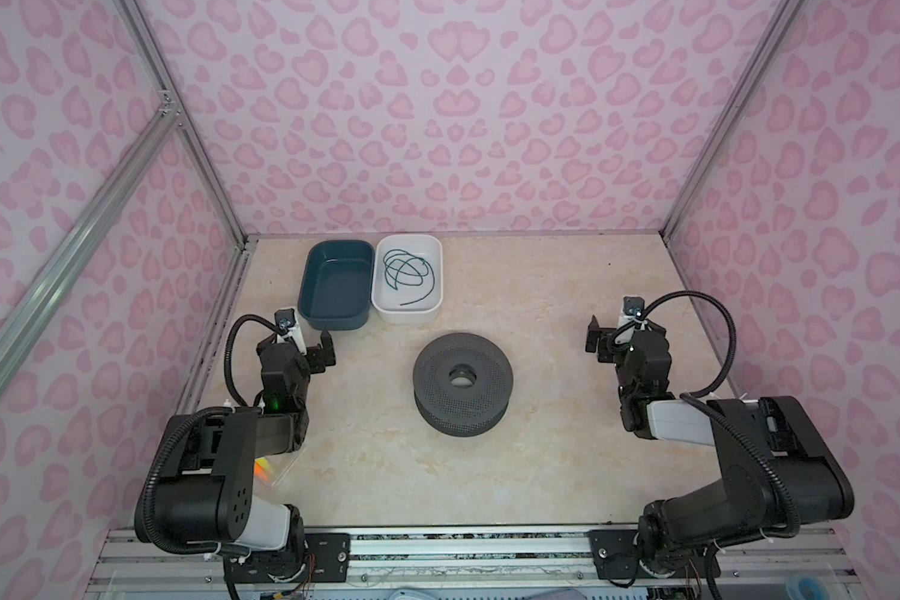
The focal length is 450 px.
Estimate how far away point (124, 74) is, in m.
0.820
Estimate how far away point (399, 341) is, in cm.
102.2
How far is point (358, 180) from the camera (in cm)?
113.0
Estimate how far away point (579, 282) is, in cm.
112.7
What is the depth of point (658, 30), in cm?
87.1
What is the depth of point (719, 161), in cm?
105.4
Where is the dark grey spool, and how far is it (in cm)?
(462, 381), 94.8 cm
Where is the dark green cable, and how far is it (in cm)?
(401, 266), 115.0 cm
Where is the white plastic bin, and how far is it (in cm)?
(407, 274), 109.5 cm
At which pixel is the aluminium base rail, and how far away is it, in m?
(114, 558), 0.769 m
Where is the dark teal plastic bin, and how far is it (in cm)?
(339, 279), 114.1 cm
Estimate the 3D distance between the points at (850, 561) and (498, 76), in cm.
106.8
